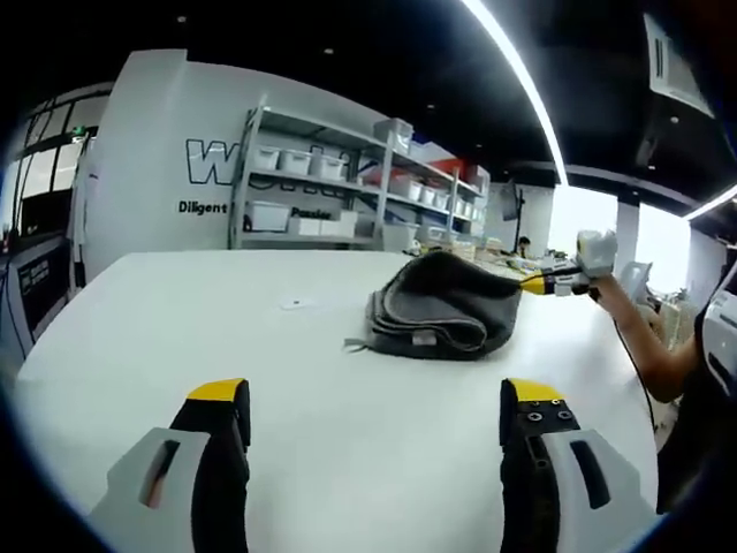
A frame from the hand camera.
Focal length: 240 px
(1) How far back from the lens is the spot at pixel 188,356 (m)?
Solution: 0.20 m
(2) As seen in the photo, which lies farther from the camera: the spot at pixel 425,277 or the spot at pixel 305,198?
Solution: The spot at pixel 305,198
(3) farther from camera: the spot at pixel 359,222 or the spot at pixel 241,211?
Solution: The spot at pixel 359,222
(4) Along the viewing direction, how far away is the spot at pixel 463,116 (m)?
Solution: 3.28 m
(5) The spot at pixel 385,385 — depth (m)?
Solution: 0.23 m
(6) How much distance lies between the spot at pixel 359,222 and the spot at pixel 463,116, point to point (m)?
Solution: 2.68 m
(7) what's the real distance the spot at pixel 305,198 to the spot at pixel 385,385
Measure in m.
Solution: 2.83 m
